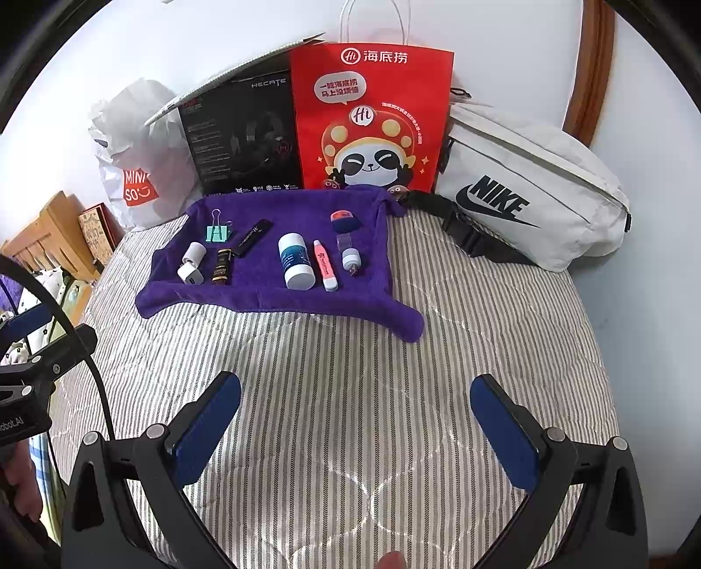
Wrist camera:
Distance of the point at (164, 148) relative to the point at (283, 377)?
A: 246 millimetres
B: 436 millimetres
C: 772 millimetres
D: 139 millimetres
B
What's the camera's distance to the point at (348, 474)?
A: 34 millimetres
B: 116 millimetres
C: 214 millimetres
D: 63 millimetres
C
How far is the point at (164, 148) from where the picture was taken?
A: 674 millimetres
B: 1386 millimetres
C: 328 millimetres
C
